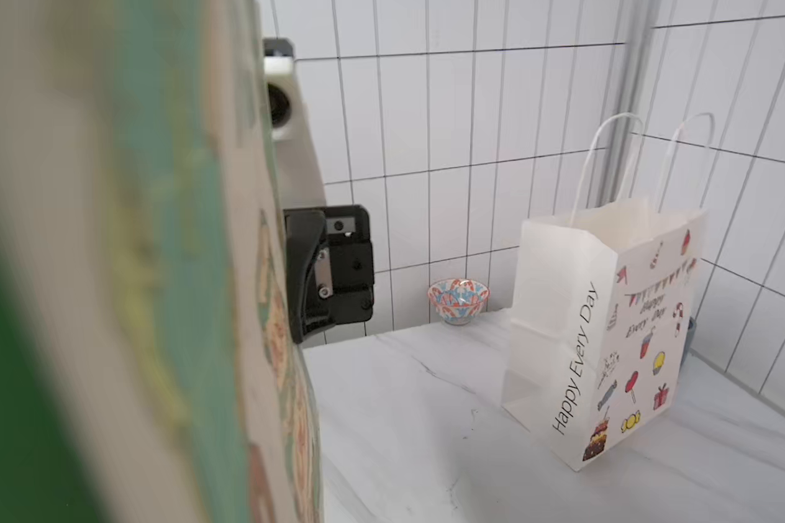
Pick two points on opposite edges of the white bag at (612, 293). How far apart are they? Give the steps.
Physical size ~ 23.1 cm
Edge pixels: (516, 276), (690, 307)
Size in pixels = sqrt((690 - 516)**2 + (307 - 276)**2) = 177 px
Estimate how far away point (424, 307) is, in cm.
86.0
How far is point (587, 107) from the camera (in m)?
0.77
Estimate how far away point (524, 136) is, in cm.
75.7
